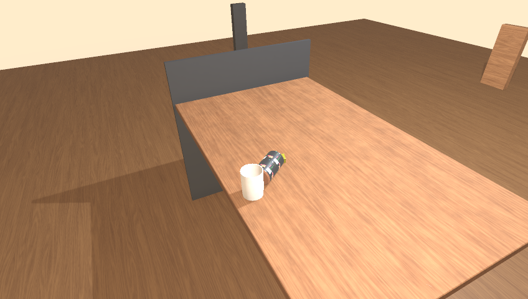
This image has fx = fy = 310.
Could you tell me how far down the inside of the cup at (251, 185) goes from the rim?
8.6 centimeters.
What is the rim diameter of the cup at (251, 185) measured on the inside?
6.6 centimeters.
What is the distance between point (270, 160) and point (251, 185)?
13.8 centimeters.
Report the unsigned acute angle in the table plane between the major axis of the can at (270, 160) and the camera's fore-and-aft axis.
27 degrees.
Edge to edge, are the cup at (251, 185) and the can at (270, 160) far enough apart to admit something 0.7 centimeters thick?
Yes.
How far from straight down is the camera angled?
57 degrees.
